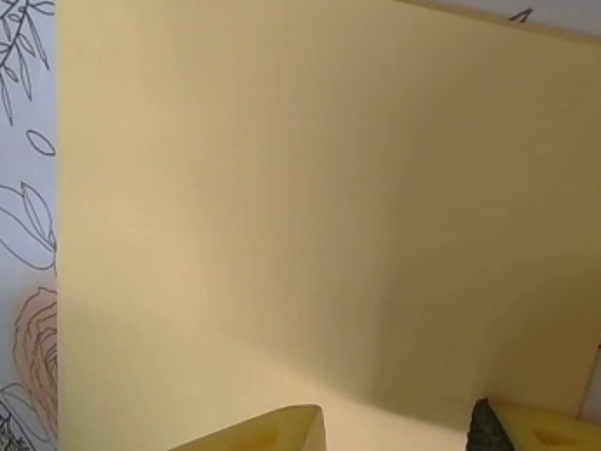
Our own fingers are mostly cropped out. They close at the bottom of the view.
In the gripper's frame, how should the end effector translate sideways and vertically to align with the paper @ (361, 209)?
The gripper should go 6 mm left and 28 mm up.
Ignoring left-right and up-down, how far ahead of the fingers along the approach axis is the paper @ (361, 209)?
Roughly 13 mm ahead of the tips.
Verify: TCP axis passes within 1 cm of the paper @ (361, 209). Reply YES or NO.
NO
